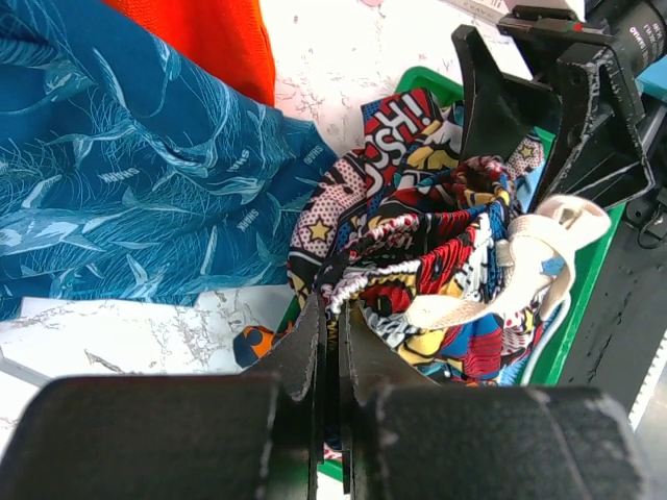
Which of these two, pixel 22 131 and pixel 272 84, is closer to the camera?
pixel 22 131

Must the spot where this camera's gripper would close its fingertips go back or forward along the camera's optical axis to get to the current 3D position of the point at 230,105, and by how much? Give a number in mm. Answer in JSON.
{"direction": "forward", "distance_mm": 55}

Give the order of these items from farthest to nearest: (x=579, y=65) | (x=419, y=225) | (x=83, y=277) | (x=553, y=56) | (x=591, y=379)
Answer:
1. (x=591, y=379)
2. (x=83, y=277)
3. (x=553, y=56)
4. (x=579, y=65)
5. (x=419, y=225)

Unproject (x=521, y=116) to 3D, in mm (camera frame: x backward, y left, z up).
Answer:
(-288, -129, 96)

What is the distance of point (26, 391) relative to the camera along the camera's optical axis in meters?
0.369

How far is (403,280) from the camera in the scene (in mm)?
137

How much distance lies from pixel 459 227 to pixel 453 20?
40.6cm

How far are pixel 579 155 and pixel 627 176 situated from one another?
35 mm

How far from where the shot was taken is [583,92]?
194 mm

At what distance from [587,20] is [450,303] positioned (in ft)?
0.664

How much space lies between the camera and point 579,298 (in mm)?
375

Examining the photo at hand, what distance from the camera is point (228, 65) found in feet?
0.813

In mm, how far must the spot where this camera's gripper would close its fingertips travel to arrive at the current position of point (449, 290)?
42

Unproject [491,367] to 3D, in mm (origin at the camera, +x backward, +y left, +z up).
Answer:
(-176, -66, -50)

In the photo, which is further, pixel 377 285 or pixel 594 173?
pixel 594 173

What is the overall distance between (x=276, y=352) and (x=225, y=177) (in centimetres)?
18.6

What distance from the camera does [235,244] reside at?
0.403 meters

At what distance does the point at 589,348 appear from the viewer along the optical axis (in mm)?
430

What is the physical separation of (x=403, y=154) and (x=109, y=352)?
334mm

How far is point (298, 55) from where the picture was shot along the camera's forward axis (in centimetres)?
44.6

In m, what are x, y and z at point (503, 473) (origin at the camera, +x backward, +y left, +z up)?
(-0.030, -0.012, -0.016)

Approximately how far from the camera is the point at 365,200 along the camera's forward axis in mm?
324

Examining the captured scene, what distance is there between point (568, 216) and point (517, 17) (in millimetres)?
140

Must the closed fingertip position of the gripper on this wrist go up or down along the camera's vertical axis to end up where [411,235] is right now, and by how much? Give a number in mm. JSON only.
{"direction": "up", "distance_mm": 25}

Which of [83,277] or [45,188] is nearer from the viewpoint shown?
[45,188]

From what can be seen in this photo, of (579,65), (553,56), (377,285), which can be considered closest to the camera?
(377,285)

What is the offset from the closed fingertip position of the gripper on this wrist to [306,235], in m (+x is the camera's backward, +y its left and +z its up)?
(-0.161, 0.023, 0.031)
